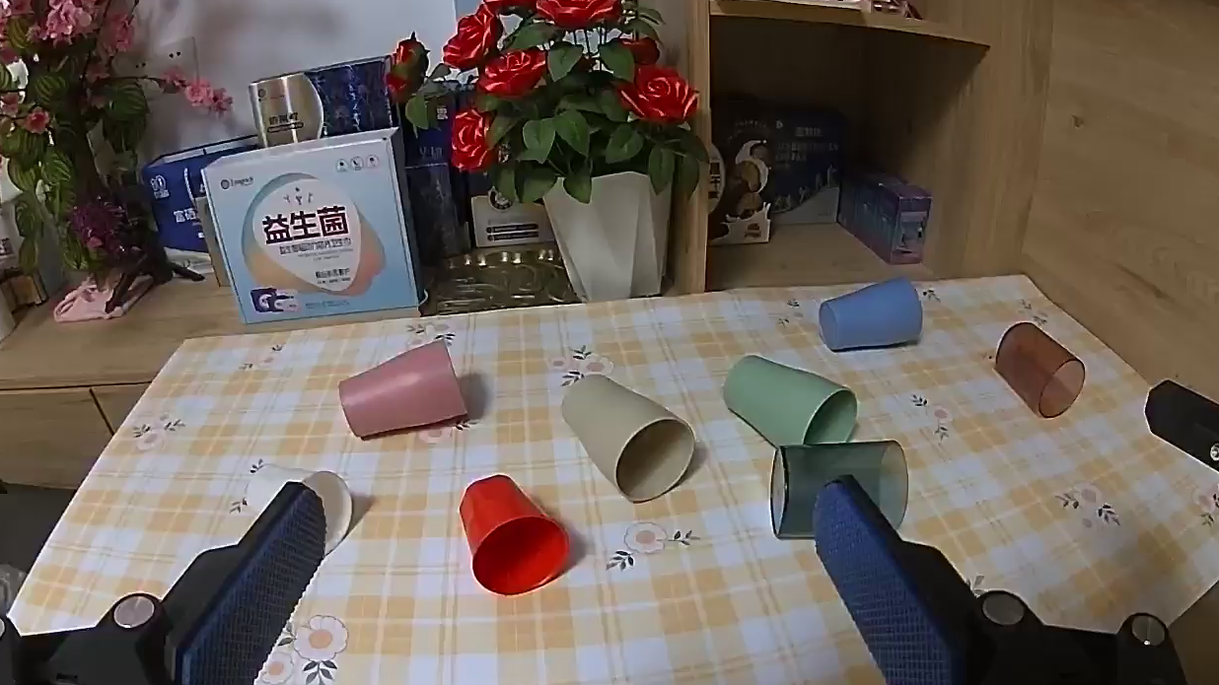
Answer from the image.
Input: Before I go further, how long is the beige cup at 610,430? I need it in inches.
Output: 4.6 inches, roughly.
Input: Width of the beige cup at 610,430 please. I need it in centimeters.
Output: 6.3 centimeters or so.
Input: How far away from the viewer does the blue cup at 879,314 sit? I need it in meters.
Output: Looks like 0.571 meters.
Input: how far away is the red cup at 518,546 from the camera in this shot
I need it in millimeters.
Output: The depth is 399 millimeters.
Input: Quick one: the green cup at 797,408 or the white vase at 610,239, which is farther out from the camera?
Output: The white vase, by depth.
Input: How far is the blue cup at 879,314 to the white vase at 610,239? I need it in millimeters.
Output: About 317 millimeters.
